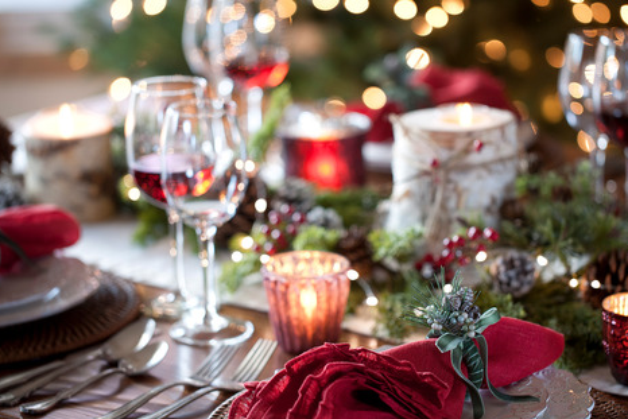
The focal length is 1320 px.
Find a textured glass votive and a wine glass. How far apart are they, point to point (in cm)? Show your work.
Textured glass votive: pixel (306, 297), depth ≈ 108.8 cm
Wine glass: pixel (204, 200), depth ≈ 113.2 cm
Offset in the image plane ≈ 12.0 cm
Depth offset = 113.2 - 108.8 = 4.4 cm
Total distance = sqrt(offset in the image plane^2 + depth offset^2) = sqrt(12.0^2 + 4.4^2) = 12.8 cm
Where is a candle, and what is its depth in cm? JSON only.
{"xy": [450, 167], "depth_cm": 121.7}
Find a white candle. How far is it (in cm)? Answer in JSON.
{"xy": [70, 162], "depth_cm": 141.6}
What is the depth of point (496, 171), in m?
1.24
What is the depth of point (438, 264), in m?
1.18
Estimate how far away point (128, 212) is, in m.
1.48
